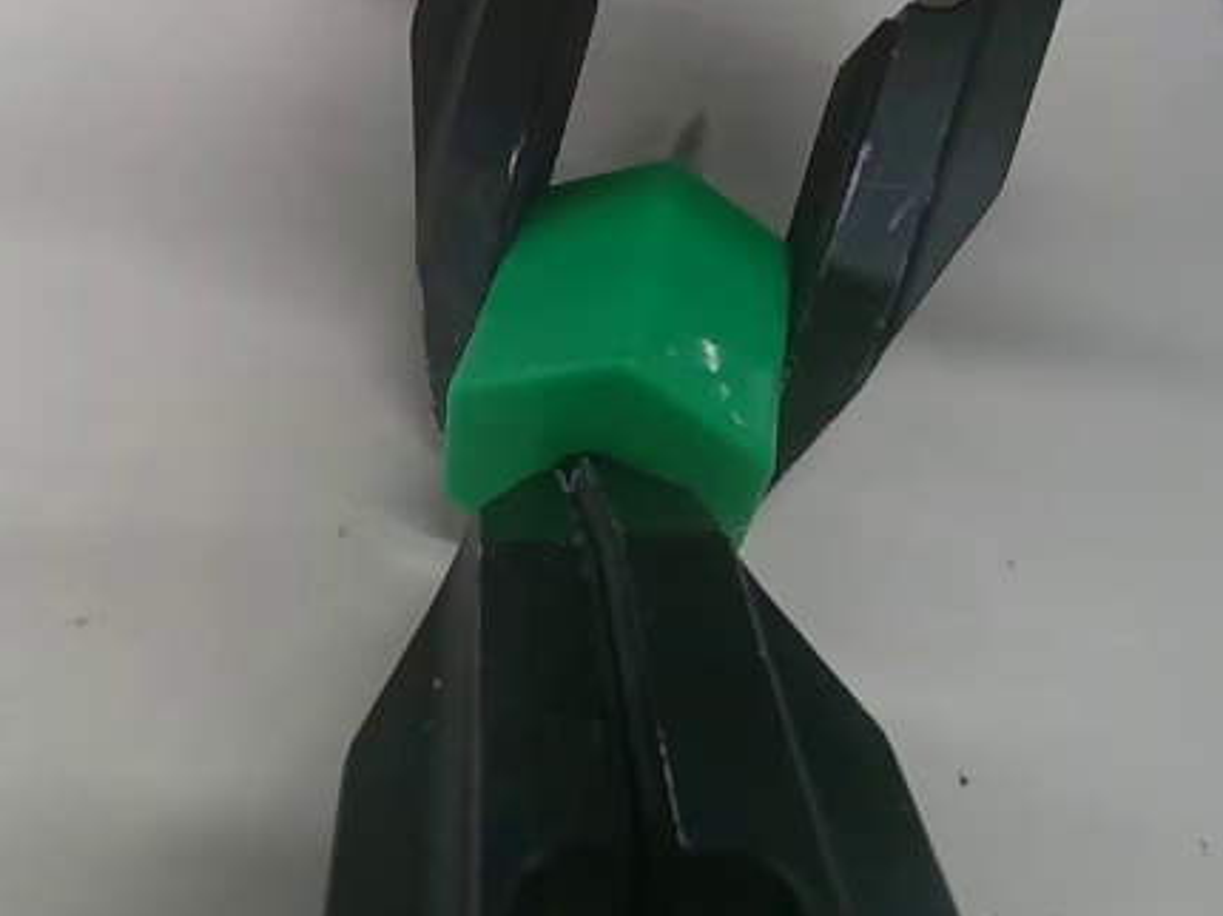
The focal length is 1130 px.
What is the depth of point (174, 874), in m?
0.096
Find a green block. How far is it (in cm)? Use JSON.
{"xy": [629, 331], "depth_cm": 9.2}
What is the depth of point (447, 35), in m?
0.107
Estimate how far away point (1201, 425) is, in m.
0.135
